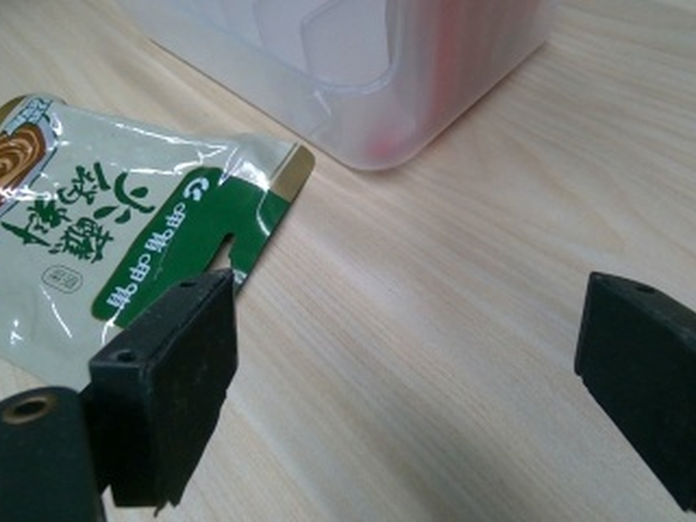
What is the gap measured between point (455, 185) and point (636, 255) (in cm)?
7.0

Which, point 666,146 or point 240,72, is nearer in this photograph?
point 666,146

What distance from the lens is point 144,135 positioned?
217mm

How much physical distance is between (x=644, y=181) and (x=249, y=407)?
0.17 meters

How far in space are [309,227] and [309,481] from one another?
94 millimetres

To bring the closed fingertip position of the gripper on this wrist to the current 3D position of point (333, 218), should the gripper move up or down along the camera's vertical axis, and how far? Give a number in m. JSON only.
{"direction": "up", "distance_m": 0.024}

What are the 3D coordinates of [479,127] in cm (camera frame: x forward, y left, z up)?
(20.4, -5.7, 5.8)

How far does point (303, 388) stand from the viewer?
156 mm

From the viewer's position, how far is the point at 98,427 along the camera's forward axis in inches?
2.55

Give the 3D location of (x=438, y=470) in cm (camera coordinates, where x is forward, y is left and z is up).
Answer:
(13.5, -2.6, -6.1)

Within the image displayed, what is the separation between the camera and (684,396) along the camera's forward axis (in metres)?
0.07

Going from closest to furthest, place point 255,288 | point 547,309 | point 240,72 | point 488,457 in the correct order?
point 488,457
point 547,309
point 255,288
point 240,72

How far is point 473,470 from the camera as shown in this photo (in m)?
0.13

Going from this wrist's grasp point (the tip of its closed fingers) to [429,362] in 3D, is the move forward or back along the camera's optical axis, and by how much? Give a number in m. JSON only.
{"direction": "forward", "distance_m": 0.041}

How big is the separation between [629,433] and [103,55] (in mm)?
324

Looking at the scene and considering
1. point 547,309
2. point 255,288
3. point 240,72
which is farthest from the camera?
point 240,72

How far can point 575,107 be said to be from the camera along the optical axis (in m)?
0.20

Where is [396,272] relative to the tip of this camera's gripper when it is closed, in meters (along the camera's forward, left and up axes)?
(0.061, -0.006, 0.002)

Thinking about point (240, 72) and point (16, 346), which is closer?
point (16, 346)

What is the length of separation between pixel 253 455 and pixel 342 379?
36 mm

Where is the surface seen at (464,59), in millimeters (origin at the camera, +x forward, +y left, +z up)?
(173, -43, 74)

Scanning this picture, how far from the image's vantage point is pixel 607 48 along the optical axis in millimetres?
218

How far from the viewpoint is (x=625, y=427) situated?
0.08 metres

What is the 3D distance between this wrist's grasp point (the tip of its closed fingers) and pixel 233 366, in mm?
41

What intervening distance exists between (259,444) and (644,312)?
0.379ft

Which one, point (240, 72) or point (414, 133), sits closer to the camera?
point (414, 133)

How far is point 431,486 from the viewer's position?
0.438ft
